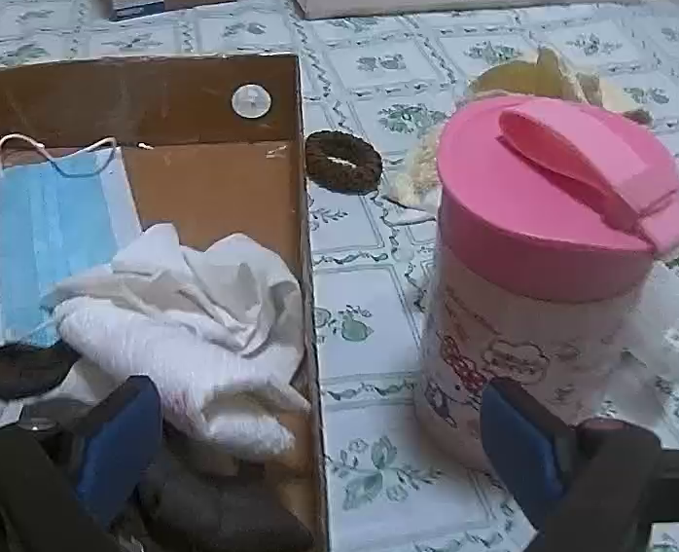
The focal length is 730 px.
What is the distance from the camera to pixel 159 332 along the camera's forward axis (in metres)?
0.271

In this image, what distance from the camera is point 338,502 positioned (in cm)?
29.0

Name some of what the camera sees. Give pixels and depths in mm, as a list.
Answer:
- crumpled white cloth [197, 336]: 280 mm
- blue face mask [50, 239]: 393 mm
- open cardboard box [110, 83]: 435 mm

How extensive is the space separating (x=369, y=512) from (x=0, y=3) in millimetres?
637

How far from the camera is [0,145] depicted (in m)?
0.438

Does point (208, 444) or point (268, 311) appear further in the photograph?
point (268, 311)

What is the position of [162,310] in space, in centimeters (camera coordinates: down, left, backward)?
(1.5, 7.5, -30.4)

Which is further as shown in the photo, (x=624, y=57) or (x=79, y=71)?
(x=624, y=57)

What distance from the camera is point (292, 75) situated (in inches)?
17.33

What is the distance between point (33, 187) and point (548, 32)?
45.3 centimetres

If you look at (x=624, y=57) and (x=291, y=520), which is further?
(x=624, y=57)

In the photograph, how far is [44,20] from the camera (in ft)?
2.039

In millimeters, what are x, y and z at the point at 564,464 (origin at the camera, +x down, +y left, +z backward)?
(29, -34, -105)

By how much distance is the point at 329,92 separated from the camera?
52.8 cm

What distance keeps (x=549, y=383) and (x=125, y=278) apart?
0.577ft

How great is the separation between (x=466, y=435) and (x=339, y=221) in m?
0.167

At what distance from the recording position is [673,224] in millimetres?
215

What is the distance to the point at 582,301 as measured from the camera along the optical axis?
0.762ft
